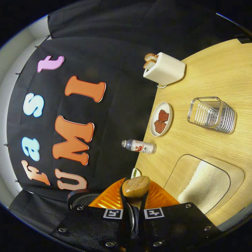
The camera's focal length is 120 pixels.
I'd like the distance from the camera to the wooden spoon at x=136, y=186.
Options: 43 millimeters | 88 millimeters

88 millimeters

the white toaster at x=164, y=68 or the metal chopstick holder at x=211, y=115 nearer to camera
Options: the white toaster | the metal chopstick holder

the metal chopstick holder

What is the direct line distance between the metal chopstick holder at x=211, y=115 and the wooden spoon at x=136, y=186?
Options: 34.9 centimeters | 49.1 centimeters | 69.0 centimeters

34.9 centimeters

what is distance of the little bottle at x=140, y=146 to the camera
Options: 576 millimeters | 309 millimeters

576 millimeters

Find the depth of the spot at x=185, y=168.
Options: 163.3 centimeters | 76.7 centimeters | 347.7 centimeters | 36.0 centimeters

36.0 centimeters

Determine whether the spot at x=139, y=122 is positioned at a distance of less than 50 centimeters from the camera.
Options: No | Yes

No

